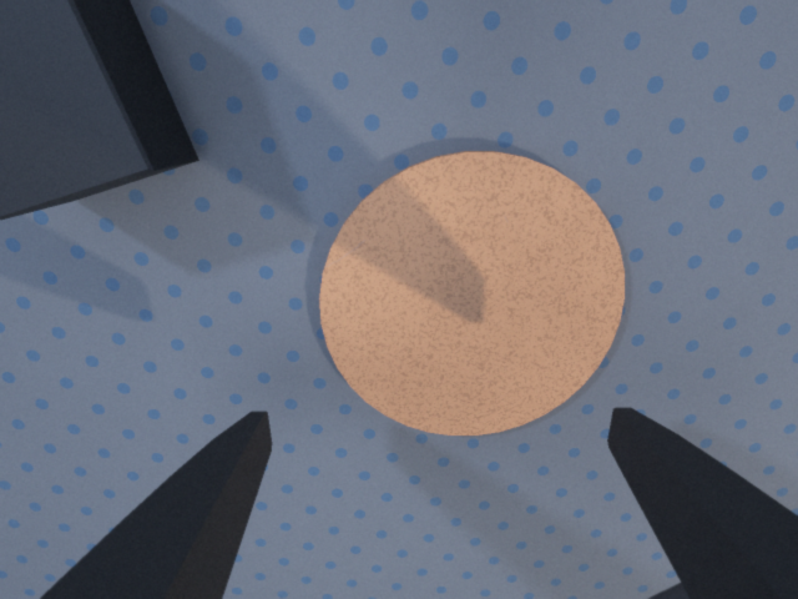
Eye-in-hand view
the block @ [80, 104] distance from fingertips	4.8 in
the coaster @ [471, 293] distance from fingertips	1.8 in
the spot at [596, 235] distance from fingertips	3.1 in
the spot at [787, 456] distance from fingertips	6.0 in
